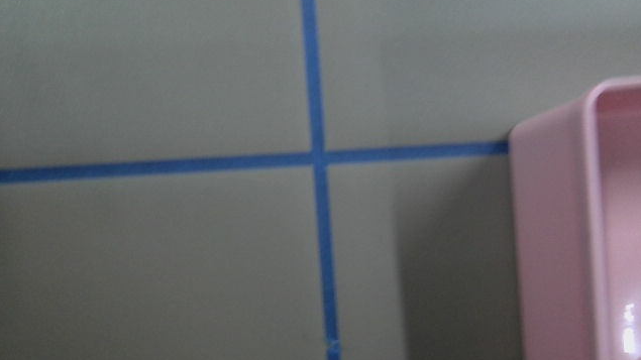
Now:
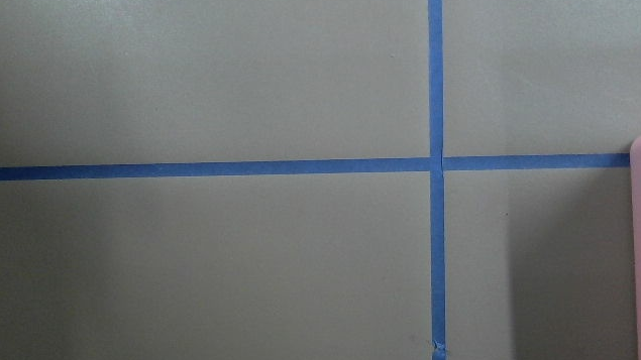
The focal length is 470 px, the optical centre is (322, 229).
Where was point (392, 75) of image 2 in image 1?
[267, 65]
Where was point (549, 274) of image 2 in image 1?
[436, 264]
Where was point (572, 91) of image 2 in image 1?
[450, 78]
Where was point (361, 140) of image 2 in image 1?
[239, 136]
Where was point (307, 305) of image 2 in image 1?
[193, 312]
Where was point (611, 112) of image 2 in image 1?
[488, 99]
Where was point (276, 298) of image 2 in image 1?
[158, 309]
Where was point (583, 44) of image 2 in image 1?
[459, 30]
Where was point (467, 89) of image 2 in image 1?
[346, 78]
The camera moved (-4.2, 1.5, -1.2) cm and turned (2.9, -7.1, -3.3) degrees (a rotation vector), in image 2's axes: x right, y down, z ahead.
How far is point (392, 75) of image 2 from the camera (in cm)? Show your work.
Match in image 1: (267, 65)
Lens distortion: small
Corrected for the turn = (267, 65) rotated by (-2.9, 7.1, 3.3) degrees = (335, 91)
Parallax in x = 335 − 392 = -57 px
Pixels from centre = 335 − 322 = 13 px
Depth = (focal length × move right − pixels from centre × move ahead) ÷ parallax = (470 × (-4.2) − 13 × (-1.2)) ÷ (-57) = (-1974 − (-15.6)) ÷ (-57) = -1958.4 ÷ (-57) = 34.4 cm
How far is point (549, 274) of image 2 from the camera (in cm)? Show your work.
Match in image 1: (436, 264)
Lens distortion: small
Corrected for the turn = (436, 264) rotated by (-2.9, 7.1, 3.3) degrees = (498, 298)
Parallax in x = 498 − 549 = -51 px
Pixels from centre = 498 − 322 = 176 px
Depth = (focal length × move right − pixels from centre × move ahead) ÷ parallax = (470 × (-4.2) − 176 × (-1.2)) ÷ (-51) = (-1974 − (-211.2)) ÷ (-51) = -1762.8 ÷ (-51) = 34.6 cm
